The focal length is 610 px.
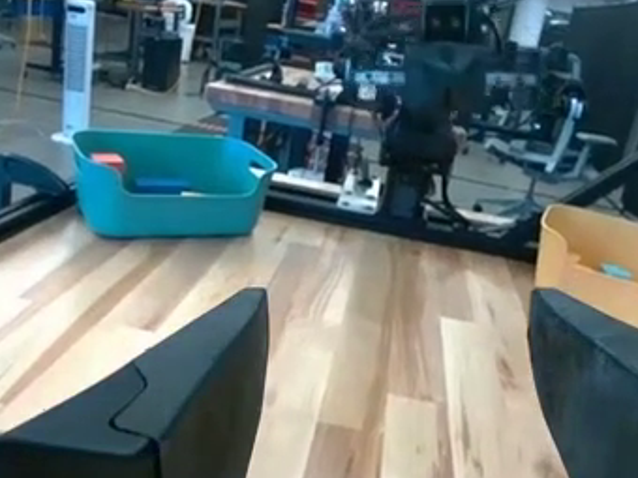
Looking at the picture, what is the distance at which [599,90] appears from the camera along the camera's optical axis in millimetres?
4065

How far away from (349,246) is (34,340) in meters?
0.36

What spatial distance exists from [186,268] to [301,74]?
5.832ft

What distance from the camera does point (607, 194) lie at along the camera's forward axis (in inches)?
28.04

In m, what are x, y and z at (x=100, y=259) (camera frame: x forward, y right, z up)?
(0.573, -0.201, -0.018)

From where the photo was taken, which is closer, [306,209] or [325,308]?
[325,308]

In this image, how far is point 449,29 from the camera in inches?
22.47

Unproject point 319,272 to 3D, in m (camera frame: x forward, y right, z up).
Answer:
(0.621, 0.002, -0.034)

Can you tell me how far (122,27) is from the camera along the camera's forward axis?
5.00m

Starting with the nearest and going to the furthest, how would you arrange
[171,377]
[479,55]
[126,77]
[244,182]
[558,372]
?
[171,377]
[558,372]
[479,55]
[244,182]
[126,77]

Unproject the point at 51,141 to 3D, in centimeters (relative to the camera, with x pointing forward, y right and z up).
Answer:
(387.7, -167.7, 61.7)

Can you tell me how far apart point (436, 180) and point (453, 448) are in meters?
0.48

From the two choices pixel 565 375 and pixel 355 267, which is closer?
pixel 565 375

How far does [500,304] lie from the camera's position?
61.7 cm

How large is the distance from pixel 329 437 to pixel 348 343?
0.398 feet

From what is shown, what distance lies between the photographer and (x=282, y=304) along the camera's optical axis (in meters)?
0.55

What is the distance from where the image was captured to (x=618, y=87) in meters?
3.89

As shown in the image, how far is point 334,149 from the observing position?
1.85 metres

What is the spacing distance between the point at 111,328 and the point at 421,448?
243 mm

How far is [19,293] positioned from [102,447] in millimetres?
491

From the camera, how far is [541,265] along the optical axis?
2.100ft

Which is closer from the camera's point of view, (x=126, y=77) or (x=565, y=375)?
(x=565, y=375)

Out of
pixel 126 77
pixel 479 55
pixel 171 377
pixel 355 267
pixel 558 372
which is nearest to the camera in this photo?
pixel 171 377
